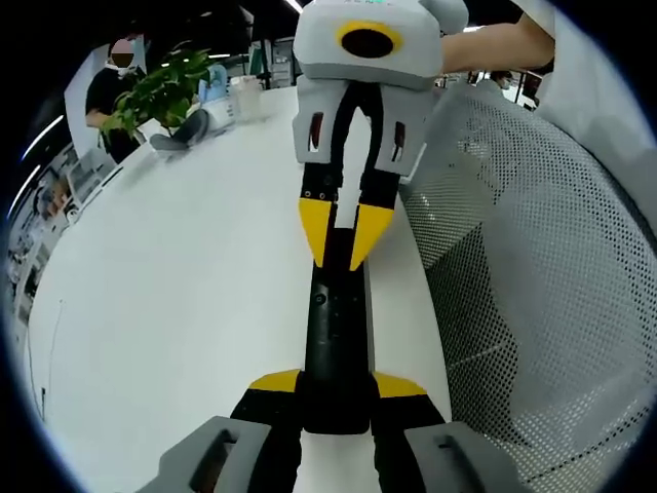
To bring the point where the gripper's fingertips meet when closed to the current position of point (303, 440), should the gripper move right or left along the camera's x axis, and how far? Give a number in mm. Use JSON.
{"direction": "left", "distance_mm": 20}

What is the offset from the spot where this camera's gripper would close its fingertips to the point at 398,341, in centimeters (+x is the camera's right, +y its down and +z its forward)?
(4.2, 0.0, 1.4)

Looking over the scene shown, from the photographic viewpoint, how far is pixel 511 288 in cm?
14.8

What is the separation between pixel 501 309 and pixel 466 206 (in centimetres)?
11.0

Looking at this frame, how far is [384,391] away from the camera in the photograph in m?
0.09

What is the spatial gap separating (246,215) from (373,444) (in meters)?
0.23

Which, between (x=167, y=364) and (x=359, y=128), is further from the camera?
(x=359, y=128)

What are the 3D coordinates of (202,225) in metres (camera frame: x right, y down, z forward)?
(-0.157, -0.047, 0.207)

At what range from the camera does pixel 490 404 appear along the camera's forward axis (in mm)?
124

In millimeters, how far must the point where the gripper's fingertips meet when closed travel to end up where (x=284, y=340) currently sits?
38

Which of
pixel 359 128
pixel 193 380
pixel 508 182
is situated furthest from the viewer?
pixel 359 128

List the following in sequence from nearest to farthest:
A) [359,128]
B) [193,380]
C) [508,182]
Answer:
[193,380], [508,182], [359,128]

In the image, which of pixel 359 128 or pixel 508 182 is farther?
pixel 359 128

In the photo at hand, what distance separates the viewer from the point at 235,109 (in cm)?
40.5

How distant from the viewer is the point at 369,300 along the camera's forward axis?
157 mm

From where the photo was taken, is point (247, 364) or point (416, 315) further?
point (416, 315)

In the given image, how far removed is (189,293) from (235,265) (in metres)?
0.05

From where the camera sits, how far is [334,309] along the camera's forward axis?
0.408ft

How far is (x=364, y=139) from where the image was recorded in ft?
1.14

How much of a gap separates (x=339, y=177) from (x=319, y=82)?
0.06 metres

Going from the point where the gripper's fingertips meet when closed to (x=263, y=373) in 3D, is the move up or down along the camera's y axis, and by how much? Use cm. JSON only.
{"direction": "down", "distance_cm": 1.9}

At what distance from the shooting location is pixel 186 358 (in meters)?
0.12

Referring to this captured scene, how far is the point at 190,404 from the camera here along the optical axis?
103mm

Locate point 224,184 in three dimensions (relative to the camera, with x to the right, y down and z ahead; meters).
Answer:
(-0.165, -0.116, 0.257)

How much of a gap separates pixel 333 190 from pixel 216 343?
5.26 inches

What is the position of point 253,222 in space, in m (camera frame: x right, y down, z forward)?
(-0.091, -0.046, 0.207)
